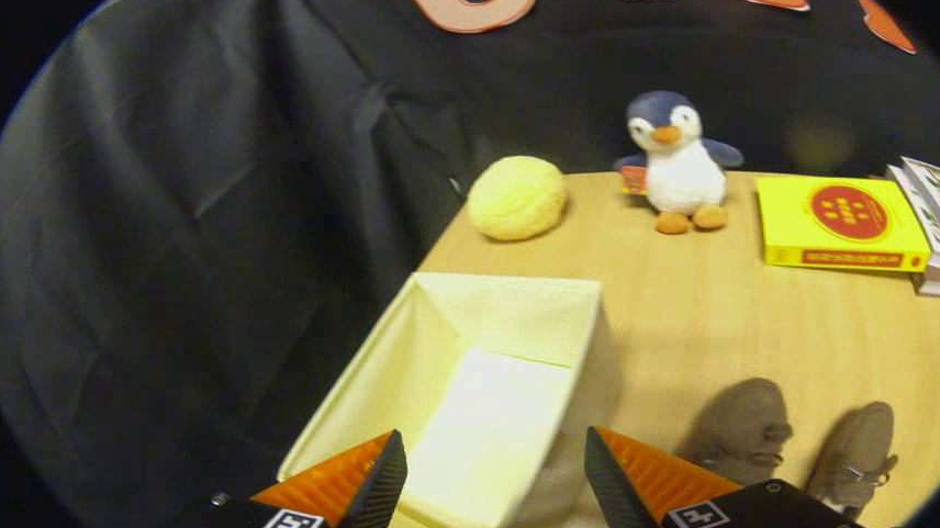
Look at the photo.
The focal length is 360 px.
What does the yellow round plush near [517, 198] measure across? About 6.3 inches.
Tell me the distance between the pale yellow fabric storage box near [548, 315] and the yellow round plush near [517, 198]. About 11.3 inches.
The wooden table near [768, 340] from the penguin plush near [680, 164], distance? About 11.3 inches.
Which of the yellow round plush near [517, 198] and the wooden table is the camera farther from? The yellow round plush.
